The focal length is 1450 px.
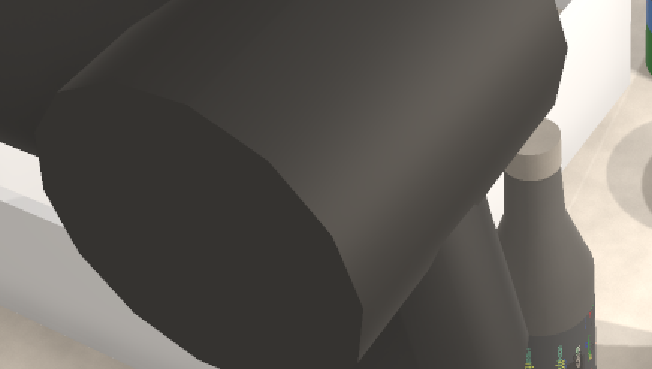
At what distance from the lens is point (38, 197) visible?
101.8cm

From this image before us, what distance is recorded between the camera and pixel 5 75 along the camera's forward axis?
31.9 centimetres

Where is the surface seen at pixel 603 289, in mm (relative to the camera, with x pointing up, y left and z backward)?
(-69, -182, -941)

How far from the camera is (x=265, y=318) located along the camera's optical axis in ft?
1.004

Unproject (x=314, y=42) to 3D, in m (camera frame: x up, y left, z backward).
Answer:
(0.028, 0.002, -0.287)

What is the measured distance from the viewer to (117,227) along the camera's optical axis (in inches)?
12.45

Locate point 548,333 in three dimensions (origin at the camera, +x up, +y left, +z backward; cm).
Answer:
(-8.0, -11.8, -76.7)

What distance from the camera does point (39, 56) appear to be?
12.37 inches

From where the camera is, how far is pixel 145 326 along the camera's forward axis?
900mm

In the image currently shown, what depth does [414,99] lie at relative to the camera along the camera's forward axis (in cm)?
29.3

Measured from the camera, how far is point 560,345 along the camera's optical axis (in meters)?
0.774

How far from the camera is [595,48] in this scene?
3.320 feet
